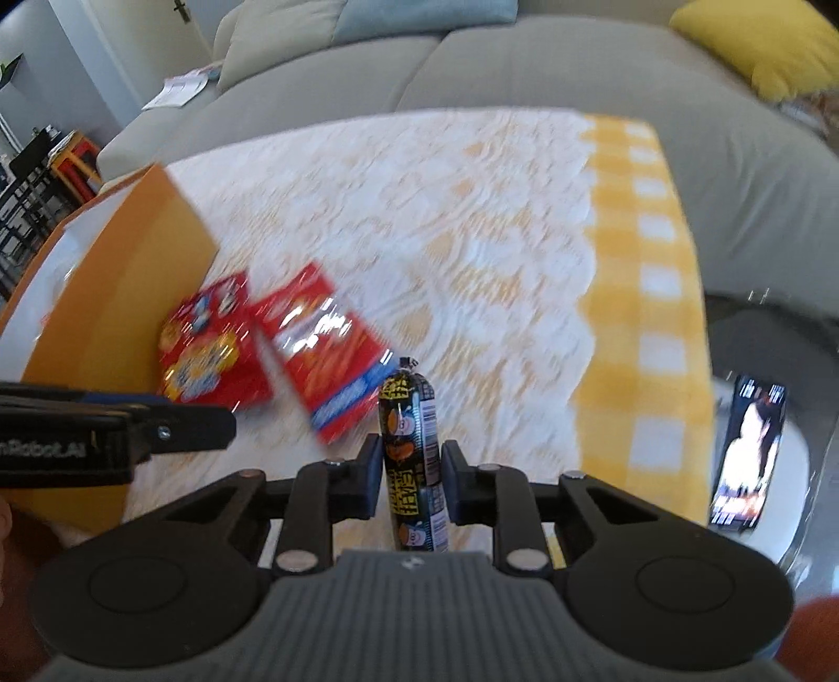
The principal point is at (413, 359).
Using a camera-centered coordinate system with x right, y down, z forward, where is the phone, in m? 0.320, 0.096, 0.270
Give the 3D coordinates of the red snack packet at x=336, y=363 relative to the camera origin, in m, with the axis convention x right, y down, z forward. -0.045, 0.005, 0.228
